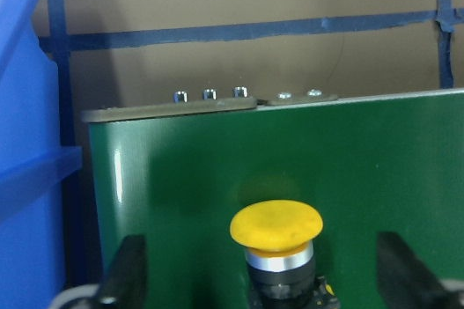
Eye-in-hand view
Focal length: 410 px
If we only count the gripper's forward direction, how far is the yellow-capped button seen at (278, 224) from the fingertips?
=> 2 cm
